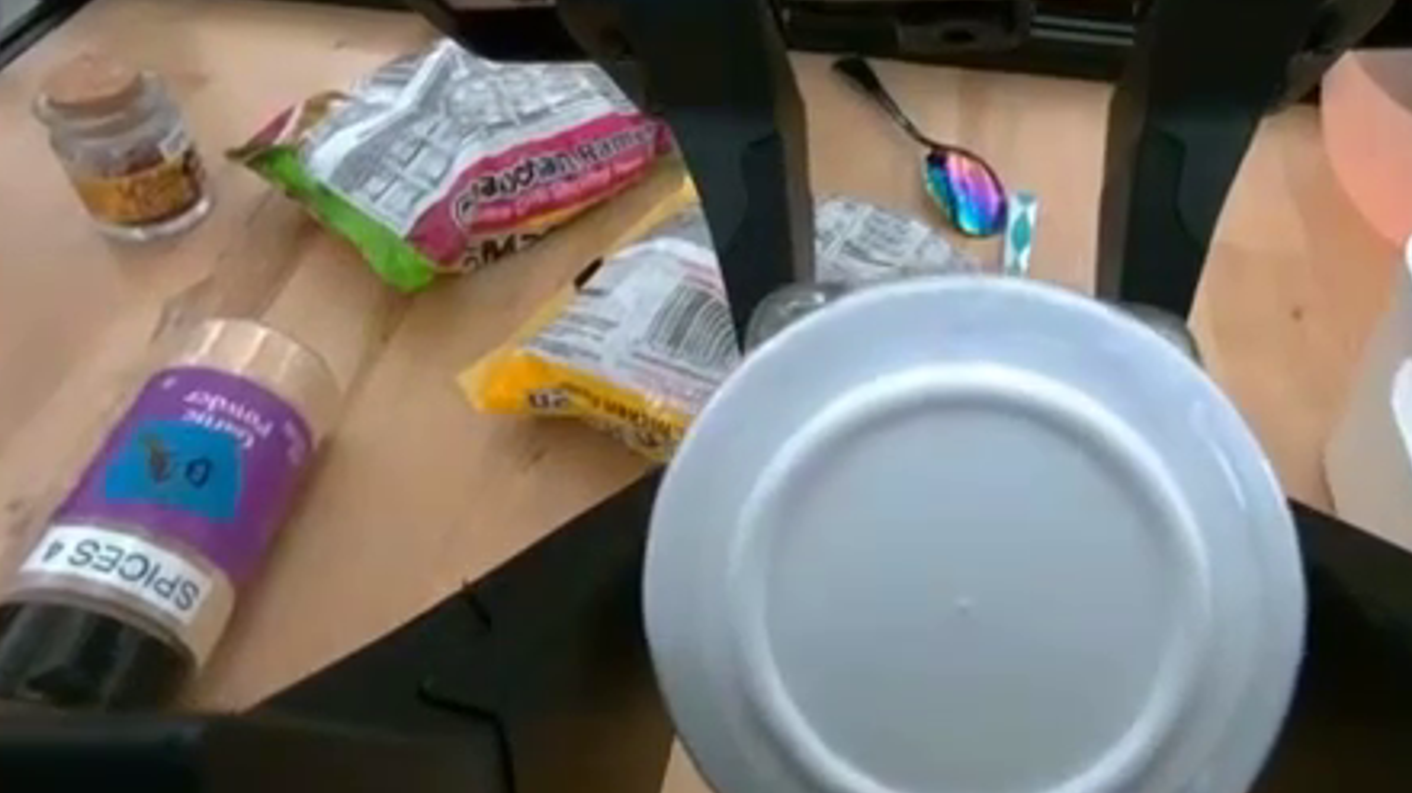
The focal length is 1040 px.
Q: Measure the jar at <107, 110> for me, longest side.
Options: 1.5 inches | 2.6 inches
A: 2.6 inches
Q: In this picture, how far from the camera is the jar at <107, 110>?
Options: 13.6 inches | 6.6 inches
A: 13.6 inches
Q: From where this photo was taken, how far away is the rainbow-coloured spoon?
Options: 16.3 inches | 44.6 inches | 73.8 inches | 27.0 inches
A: 16.3 inches
